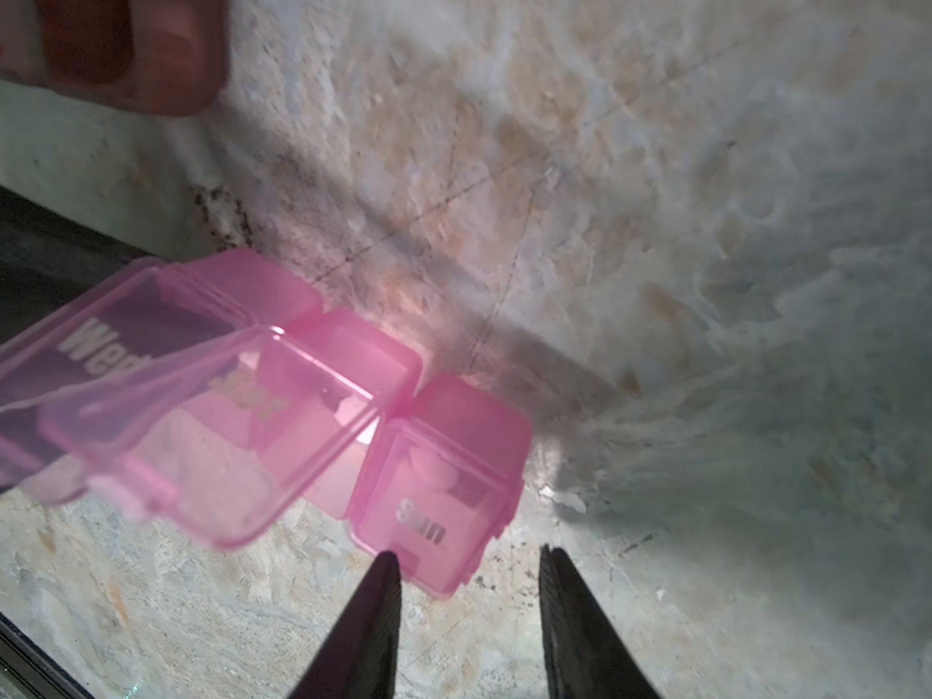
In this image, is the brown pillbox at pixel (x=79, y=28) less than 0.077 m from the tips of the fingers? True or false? false
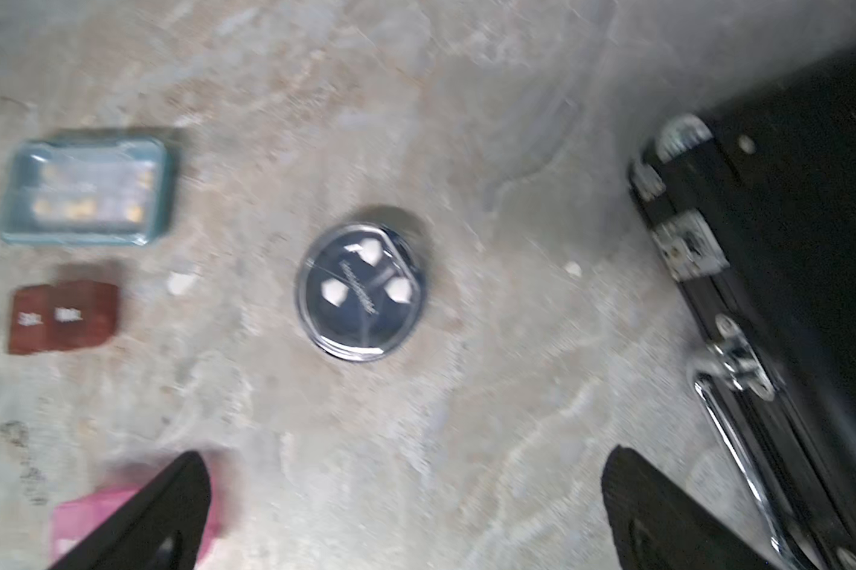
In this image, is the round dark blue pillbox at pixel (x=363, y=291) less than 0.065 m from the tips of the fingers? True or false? false
